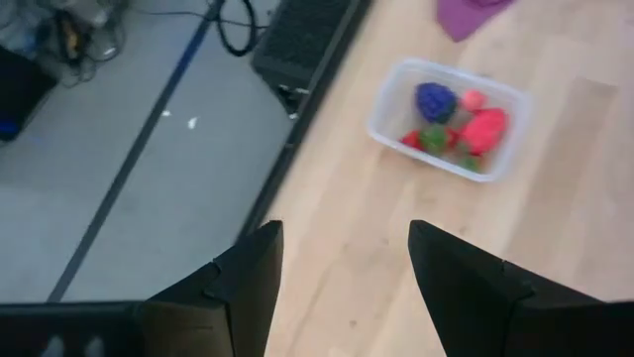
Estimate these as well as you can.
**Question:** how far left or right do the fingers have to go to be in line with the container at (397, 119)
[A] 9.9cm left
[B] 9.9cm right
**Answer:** B

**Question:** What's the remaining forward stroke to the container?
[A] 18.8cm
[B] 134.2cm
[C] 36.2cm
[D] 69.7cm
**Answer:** C

